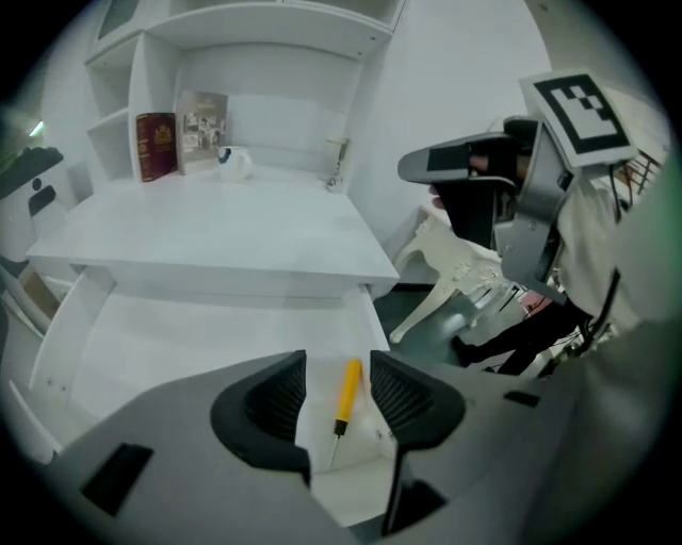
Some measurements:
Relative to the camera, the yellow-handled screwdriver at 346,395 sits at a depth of 20.0 centimetres.
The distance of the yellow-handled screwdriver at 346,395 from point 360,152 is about 81.8 centimetres.
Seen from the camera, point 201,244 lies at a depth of 17.9 centimetres.
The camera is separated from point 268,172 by 48.9 centimetres.
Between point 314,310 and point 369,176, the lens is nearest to point 314,310.
